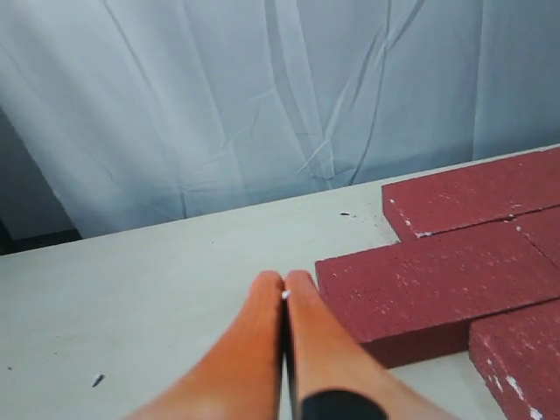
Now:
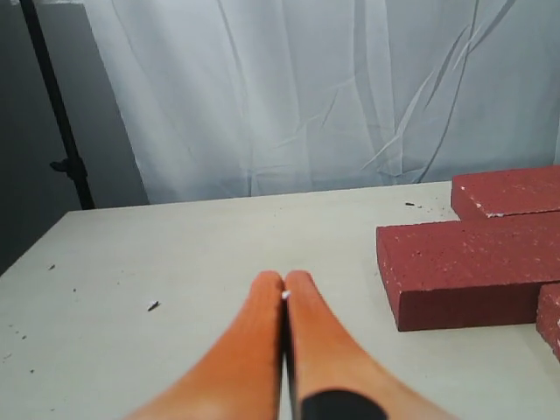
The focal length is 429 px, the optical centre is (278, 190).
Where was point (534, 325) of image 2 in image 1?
[467, 354]
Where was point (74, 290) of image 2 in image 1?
[9, 368]
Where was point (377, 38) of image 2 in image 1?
[295, 47]
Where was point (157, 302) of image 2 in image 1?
[102, 375]
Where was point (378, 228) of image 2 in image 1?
[316, 263]
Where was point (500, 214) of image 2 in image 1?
[429, 233]
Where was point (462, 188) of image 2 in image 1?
[391, 201]
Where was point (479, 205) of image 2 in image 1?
[408, 222]
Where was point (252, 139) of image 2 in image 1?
[178, 159]
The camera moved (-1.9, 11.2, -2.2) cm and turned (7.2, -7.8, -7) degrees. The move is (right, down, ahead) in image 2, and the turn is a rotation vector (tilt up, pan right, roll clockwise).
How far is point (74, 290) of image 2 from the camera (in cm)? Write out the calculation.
Same point in image 1: (9, 368)
Lens distortion: small
Corrected for the turn = (9, 368) rotated by (-7.2, 7.8, 7) degrees = (51, 387)
Shift in y = 387 - 290 = 97 px
Pixels from centre = 387 - 190 = 197 px
Depth = (focal length × move down - pixels from centre × move ahead) / shift = (429 × 11.2 - 197 × (-2.2)) / 97 = (4804.8 - (-433.4)) / 97 = 5238.2 / 97 = 54.0 cm
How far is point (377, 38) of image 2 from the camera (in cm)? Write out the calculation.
Same point in image 1: (295, 47)
Lens distortion: small
Corrected for the turn = (295, 47) rotated by (-7.2, 7.8, 7) degrees = (366, 109)
Shift in y = 109 - 38 = 71 px
Pixels from centre = 109 - 190 = -81 px
Depth = (focal length × move down - pixels from centre × move ahead) / shift = (429 × 11.2 - (-81) × (-2.2)) / 71 = (4804.8 - 178.2) / 71 = 4626.6 / 71 = 65.2 cm
